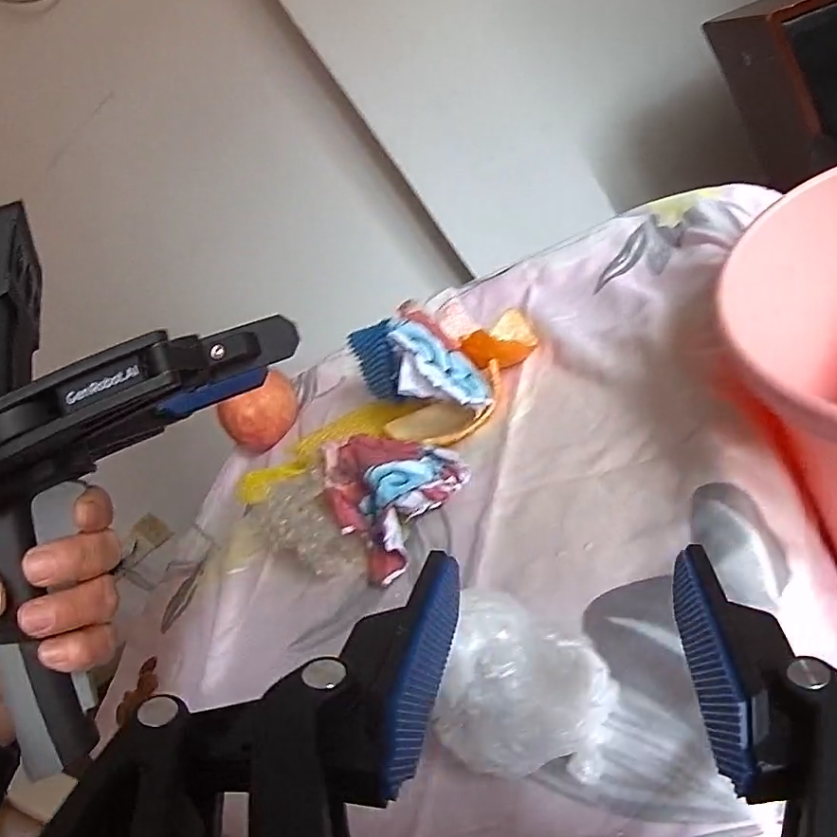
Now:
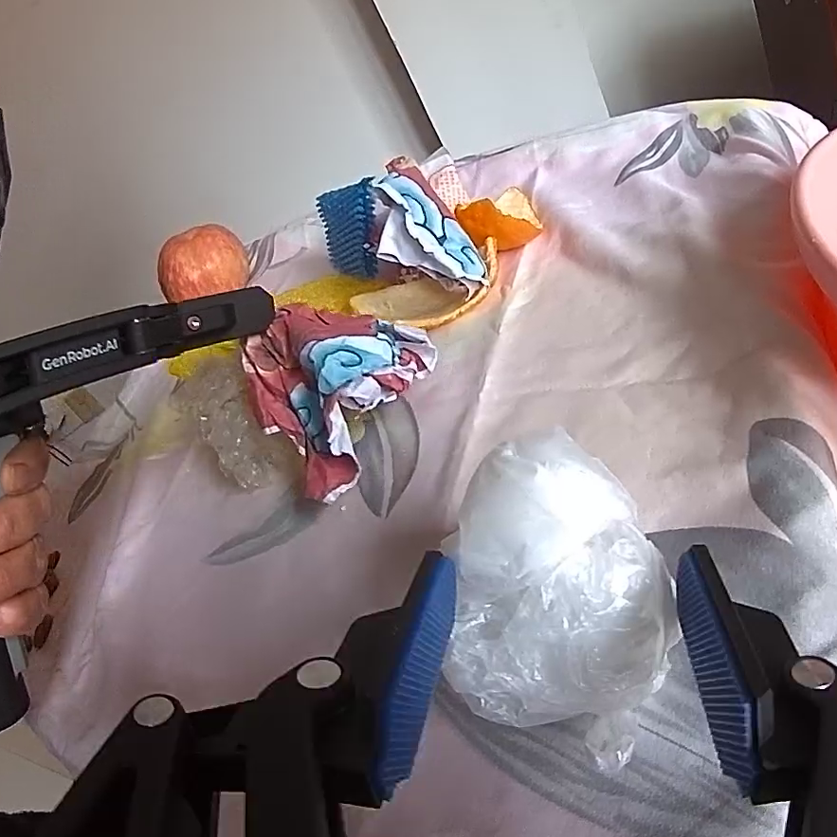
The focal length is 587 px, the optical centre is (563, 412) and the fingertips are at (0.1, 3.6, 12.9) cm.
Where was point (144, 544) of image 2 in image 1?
[235, 641]
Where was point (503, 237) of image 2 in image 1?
[504, 357]
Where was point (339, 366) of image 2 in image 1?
[391, 485]
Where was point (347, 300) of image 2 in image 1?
[383, 426]
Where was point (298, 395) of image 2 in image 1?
[365, 504]
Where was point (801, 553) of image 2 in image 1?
[730, 586]
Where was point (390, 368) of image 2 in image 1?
[432, 483]
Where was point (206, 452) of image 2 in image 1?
[282, 561]
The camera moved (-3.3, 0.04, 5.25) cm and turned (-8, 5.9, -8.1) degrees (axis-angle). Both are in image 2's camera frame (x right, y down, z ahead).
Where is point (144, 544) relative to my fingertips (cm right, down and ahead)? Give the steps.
Same point in image 1: (235, 641)
Lens distortion: too large to triangulate
Depth ≈ 24.7 cm
Right of the camera ≈ -22.3 cm
Down from the camera ≈ 7.0 cm
Offset = (right, down, depth) - fingertips = (-22.3, 7.0, 24.7) - (0.1, 3.6, 12.9) = (-22.4, 3.4, 11.8) cm
Would the fingertips close on that exact spot? no
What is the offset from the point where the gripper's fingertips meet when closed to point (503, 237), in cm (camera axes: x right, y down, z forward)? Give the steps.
Same point in image 1: (504, 357)
Lens distortion: small
With the camera's turn undone = (504, 357) rotated by (8, -5.9, 8.1) degrees = (455, 259)
Shift in x = 455 - 503 = -48 px
Pixels from centre = 455 - 563 = -108 px
Depth = (focal length × move right - pixels from centre × move ahead) / shift = (587 × (-3.3) - (-108) × 5.25) / (-48) = (-1937.1 - (-567)) / (-48) = -1370.1 / (-48) = 28.5 cm
Right of the camera ≈ -3.0 cm
Down from the camera ≈ -8.8 cm
Offset = (right, down, depth) - fingertips = (-3.0, -8.8, 28.5) - (0.1, 3.6, 12.9) = (-3.1, -12.4, 15.6) cm
Would the fingertips close on that exact spot? no
